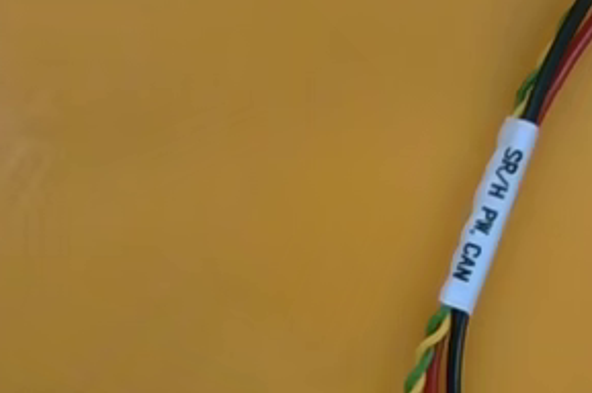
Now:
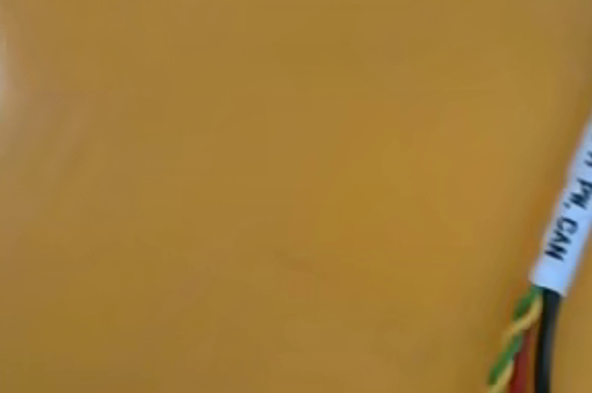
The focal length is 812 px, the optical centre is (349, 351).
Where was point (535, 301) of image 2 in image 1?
[445, 319]
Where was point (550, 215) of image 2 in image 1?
[457, 241]
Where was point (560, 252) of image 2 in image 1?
[466, 274]
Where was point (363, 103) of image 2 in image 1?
[284, 135]
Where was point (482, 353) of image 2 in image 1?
[397, 366]
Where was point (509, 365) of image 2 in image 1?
[421, 376]
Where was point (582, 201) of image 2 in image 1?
[486, 228]
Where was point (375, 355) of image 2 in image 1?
[299, 368]
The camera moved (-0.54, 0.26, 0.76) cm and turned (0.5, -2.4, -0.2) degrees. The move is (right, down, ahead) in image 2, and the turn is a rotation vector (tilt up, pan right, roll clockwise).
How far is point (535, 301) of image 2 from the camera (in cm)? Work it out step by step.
Same point in image 1: (445, 319)
Lens distortion: small
Corrected for the turn = (445, 319) rotated by (-0.5, 2.4, 0.2) degrees = (480, 326)
Parallax in x = 480 - 535 = -55 px
Pixels from centre = 480 - 349 = 131 px
Depth = (focal length * move right - pixels from centre * move ahead) / parallax = (812 * (-0.54) - 131 * 0.76) / (-55) = (-438.48 - 99.56) / (-55) = -538.04 / (-55) = 9.8 cm
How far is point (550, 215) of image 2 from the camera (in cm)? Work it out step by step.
Same point in image 1: (457, 241)
Lens distortion: small
Corrected for the turn = (457, 241) rotated by (-0.5, 2.4, 0.2) degrees = (492, 248)
Parallax in x = 492 - 550 = -58 px
Pixels from centre = 492 - 349 = 143 px
Depth = (focal length * move right - pixels from centre * move ahead) / parallax = (812 * (-0.54) - 143 * 0.76) / (-58) = (-438.48 - 108.68) / (-58) = -547.16 / (-58) = 9.4 cm
